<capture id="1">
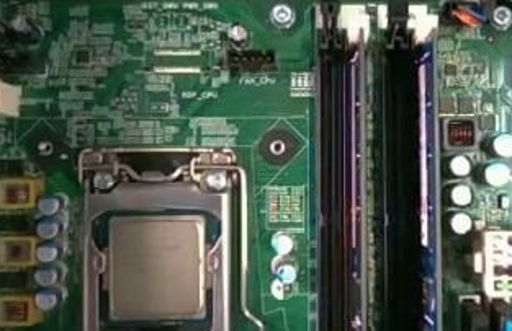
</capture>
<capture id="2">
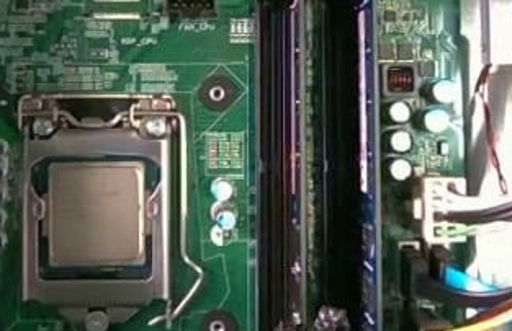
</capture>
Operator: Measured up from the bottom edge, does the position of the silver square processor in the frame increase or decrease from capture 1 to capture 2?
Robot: increase
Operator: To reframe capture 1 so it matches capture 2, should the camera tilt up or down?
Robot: down
